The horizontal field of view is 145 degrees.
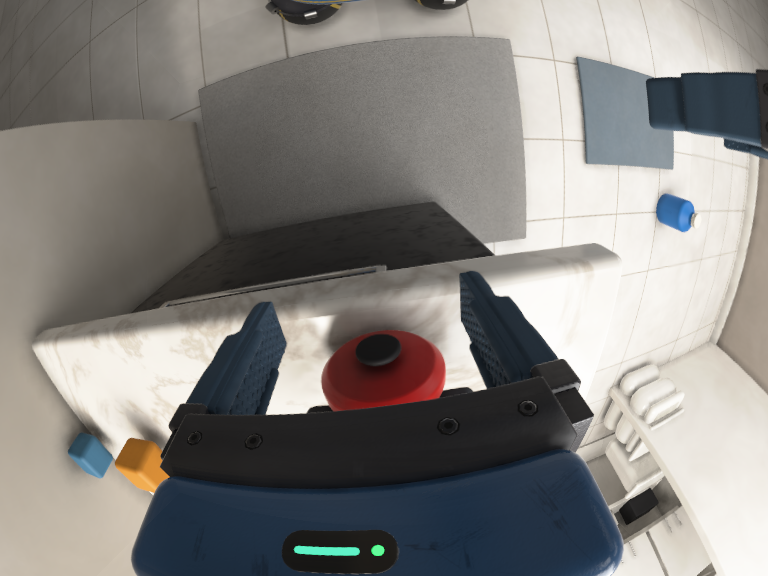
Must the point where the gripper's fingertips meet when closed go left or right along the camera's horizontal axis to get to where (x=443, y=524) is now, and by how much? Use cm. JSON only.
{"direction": "right", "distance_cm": 1.8}

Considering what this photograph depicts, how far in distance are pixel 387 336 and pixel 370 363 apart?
0.024 metres

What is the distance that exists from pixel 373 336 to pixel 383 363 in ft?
0.081

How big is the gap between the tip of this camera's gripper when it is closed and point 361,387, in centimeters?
4.6

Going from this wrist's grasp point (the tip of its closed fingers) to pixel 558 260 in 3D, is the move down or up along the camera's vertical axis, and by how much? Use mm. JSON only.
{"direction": "up", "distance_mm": 34}

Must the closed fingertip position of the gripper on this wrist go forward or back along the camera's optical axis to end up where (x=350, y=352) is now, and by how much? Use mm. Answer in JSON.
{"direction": "forward", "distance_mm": 41}

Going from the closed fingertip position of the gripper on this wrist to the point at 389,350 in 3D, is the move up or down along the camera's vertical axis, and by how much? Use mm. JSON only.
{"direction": "down", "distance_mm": 25}

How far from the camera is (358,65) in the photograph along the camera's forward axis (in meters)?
0.739

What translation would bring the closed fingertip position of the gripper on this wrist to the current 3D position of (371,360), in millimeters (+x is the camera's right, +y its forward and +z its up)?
(1, 15, -29)

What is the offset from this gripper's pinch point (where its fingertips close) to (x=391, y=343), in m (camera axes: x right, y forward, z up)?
(0.013, 0.026, -0.021)

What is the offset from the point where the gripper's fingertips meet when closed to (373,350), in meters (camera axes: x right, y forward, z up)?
(0.002, 0.022, -0.025)

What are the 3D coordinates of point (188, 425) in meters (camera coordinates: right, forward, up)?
(-0.051, 0.062, -0.036)

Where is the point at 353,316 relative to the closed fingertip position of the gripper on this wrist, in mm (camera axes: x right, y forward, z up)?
(-14, 68, -9)

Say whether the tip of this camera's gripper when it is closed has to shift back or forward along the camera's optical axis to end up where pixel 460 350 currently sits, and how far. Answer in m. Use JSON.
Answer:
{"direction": "forward", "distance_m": 0.087}

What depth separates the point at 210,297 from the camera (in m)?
0.498

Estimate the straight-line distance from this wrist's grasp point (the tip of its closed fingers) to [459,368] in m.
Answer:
0.133

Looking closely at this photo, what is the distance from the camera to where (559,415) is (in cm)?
5.2

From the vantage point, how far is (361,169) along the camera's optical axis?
0.887 meters

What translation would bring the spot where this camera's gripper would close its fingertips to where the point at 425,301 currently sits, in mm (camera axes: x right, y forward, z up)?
(38, 65, 2)

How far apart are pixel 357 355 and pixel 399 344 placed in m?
0.026
